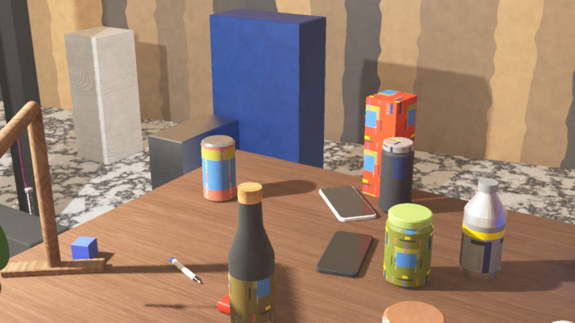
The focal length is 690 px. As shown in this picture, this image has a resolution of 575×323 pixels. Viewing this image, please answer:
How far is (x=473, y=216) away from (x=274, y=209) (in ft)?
1.39

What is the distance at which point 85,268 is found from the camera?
1103 millimetres

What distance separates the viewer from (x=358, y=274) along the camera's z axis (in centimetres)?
109.8

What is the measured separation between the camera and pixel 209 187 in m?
1.36

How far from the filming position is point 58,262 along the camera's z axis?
110.3 cm

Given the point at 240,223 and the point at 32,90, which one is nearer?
the point at 240,223

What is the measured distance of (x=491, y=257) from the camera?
1.07 meters

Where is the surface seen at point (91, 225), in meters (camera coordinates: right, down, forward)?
(-0.363, 0.118, 1.274)

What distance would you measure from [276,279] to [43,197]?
383 millimetres

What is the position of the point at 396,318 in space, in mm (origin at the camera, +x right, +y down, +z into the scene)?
(146, 212, 924)

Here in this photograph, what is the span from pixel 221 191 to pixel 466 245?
1.650 feet

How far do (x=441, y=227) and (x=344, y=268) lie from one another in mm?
253

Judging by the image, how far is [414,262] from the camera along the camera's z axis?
104.1 cm

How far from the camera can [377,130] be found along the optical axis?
1.35m

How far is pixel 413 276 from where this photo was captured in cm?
105.0

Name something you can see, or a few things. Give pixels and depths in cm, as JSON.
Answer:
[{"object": "phone", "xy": [344, 254], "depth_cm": 114.9}, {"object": "can", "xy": [219, 168], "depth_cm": 134.1}, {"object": "jar", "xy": [396, 172], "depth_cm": 127.8}]

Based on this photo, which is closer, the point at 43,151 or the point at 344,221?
the point at 43,151
